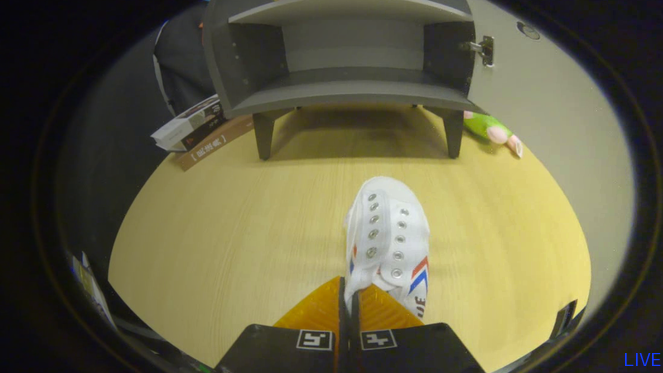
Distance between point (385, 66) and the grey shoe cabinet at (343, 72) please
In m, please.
0.140 m or so.
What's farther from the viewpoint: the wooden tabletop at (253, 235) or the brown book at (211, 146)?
My answer is the brown book.
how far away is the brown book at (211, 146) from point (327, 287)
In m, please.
I get 0.407 m.
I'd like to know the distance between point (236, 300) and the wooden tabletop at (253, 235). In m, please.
Close to 0.087 m.
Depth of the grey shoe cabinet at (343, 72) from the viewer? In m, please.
It's about 0.326 m away.
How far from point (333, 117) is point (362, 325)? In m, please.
approx 0.415 m
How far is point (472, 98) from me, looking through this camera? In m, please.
Estimated at 0.181 m.
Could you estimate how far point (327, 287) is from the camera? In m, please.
Its depth is about 0.121 m.
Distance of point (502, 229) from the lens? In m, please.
0.169 m, roughly.
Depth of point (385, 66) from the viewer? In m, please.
0.380 m.
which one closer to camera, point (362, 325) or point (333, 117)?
Looks like point (362, 325).
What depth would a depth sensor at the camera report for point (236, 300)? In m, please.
Roughly 0.150 m.
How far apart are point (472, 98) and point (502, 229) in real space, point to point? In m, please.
It's about 0.194 m.
